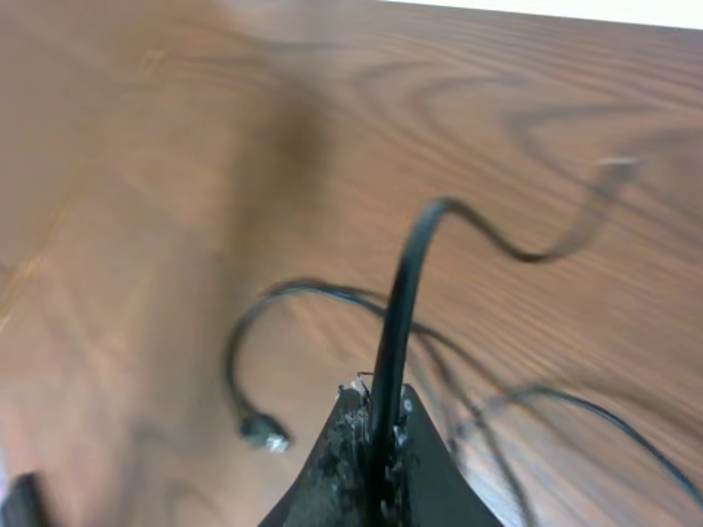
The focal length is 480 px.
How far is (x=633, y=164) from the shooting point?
32.6cm

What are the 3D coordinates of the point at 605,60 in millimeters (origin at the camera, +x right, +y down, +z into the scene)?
(199, -159, 362)

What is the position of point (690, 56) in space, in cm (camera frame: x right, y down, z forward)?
(24.2, -14.8, 32.6)

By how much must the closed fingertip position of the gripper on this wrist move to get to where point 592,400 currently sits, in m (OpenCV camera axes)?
(0.150, 0.053, 0.201)

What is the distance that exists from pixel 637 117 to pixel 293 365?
348 mm

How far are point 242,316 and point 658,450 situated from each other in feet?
1.257

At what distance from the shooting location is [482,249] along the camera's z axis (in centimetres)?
37.3

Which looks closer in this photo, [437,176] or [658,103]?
[658,103]

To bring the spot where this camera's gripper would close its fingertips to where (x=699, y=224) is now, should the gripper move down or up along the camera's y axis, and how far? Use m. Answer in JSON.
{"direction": "up", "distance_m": 0.059}

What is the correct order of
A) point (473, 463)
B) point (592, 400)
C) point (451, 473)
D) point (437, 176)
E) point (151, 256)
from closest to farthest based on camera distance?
point (451, 473), point (592, 400), point (473, 463), point (437, 176), point (151, 256)

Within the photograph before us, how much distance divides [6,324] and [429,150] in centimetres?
82.7

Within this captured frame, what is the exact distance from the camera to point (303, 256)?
0.484 m

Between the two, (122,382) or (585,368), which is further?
(122,382)

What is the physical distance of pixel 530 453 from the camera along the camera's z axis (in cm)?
30.7

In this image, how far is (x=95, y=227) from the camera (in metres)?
0.772

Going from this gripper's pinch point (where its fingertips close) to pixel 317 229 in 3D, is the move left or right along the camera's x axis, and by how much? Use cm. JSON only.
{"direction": "left", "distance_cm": 3.8}

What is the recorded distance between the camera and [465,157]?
1.345 feet

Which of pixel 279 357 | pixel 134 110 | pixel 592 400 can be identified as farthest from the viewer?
pixel 134 110

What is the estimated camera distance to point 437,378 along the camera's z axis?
0.361 meters

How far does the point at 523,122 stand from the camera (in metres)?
0.387

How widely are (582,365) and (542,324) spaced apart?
37 mm

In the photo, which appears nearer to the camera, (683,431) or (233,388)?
(683,431)

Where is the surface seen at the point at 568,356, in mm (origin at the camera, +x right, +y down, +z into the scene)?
(146, 62, 312)

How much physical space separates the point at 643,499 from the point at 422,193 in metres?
0.274

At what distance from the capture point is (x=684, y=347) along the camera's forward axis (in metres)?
0.276

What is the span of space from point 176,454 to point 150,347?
0.471ft

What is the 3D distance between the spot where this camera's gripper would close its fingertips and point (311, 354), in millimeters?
349
